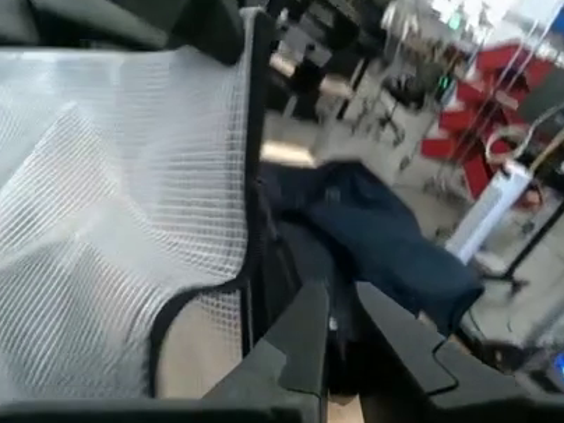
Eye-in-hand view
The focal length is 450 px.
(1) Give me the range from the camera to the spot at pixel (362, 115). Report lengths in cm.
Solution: 396.3 cm
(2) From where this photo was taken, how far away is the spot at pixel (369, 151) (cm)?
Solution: 403.0 cm
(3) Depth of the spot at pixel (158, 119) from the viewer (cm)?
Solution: 17.0 cm
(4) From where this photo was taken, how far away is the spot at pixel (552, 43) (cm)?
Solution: 329.7 cm
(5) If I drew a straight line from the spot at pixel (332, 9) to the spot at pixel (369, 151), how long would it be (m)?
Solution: 3.875 m
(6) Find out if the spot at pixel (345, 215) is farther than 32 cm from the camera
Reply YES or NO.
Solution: YES
